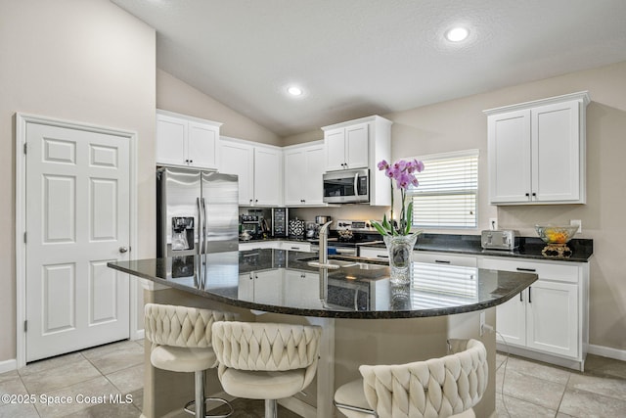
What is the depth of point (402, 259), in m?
1.763
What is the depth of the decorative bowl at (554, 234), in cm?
320.7
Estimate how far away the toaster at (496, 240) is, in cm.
348.8
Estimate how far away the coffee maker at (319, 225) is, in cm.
541.0
